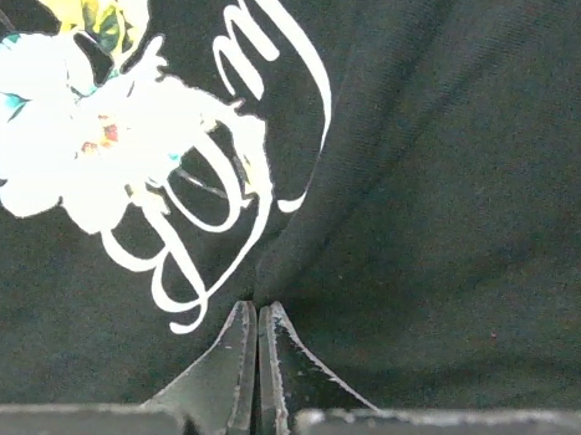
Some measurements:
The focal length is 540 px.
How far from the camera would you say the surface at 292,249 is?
From where the picture was taken, the surface at 292,249 is about 5.7 in away.
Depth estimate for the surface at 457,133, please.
The surface at 457,133 lies at roughly 5.7 in from the camera.
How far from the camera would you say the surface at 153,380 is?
The camera depth at the surface at 153,380 is 6.0 in.
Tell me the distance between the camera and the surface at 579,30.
The estimated depth of the surface at 579,30 from the camera is 5.5 in.
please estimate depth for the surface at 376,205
The surface at 376,205 has a depth from the camera of 5.8 in.
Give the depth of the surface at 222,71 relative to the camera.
The z-distance from the camera to the surface at 222,71 is 5.7 in.
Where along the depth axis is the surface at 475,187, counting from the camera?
As far as I can tell, the surface at 475,187 is 5.7 in from the camera.
